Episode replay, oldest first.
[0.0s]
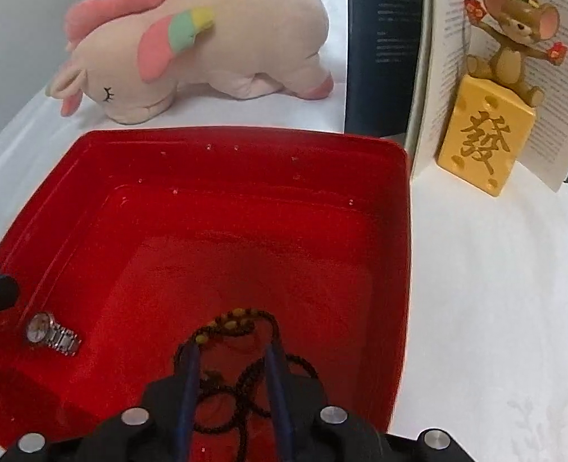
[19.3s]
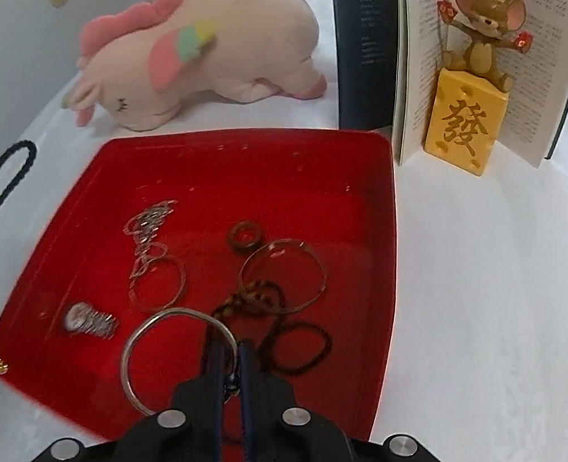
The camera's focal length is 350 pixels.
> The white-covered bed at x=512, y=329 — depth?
Approx. 0.199 m
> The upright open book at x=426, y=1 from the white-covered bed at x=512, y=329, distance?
Approx. 0.243 m
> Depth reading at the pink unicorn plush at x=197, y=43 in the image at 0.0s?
Approx. 0.277 m
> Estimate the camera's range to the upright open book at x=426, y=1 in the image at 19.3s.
Approx. 0.204 m
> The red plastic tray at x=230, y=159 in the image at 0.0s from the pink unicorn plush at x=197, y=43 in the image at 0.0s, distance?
Approx. 0.134 m
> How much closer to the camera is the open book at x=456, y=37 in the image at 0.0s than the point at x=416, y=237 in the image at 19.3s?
0.059 m
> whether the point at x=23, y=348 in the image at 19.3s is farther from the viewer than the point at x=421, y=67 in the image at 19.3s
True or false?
False
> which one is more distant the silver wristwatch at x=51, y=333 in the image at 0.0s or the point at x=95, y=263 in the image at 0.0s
The point at x=95, y=263 in the image at 0.0s
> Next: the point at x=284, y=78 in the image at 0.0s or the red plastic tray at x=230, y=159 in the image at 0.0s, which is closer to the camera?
The red plastic tray at x=230, y=159 in the image at 0.0s
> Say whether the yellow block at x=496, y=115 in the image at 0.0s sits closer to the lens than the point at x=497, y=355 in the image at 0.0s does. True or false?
False
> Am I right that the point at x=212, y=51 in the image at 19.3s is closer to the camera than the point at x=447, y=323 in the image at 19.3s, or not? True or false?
False
